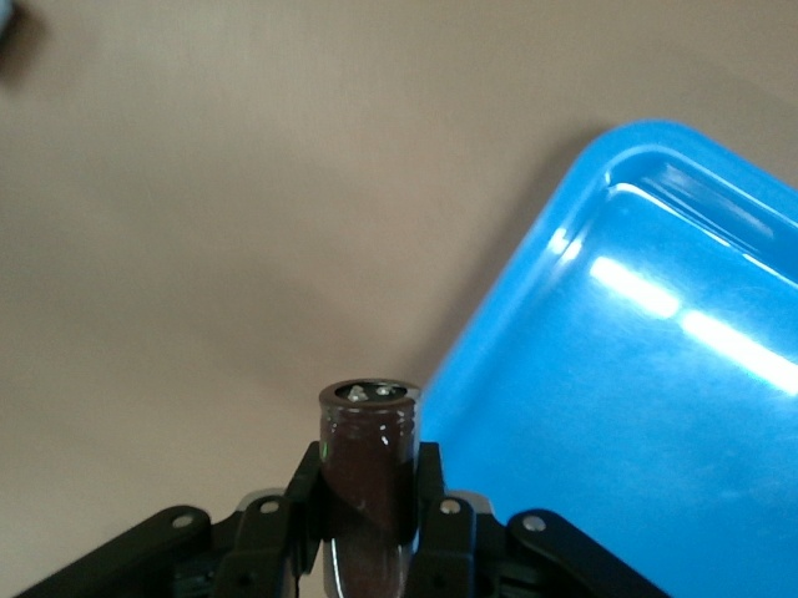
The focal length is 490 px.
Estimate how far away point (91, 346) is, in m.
0.28
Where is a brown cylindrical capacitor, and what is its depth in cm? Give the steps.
Position in the image: (369, 416)
Opposite edges: (328, 488), (414, 488)
Size in the image = 414 - 328 = 86 px
Physical size ~ 2.3 cm
Distance from the camera = focal length * physical size / size in the image = 490 * 2.3 / 86 = 13.1 cm
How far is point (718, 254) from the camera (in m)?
0.24
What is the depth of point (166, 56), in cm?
25.6
